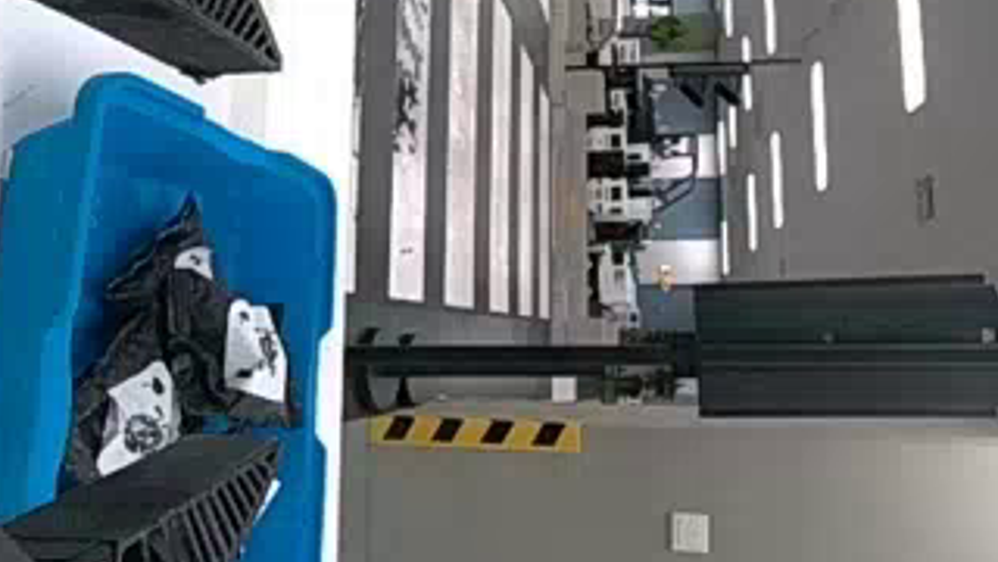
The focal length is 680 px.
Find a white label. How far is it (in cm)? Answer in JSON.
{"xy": [254, 351], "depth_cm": 40.3}
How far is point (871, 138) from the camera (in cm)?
508.1
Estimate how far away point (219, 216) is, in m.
0.493
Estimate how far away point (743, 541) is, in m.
2.235
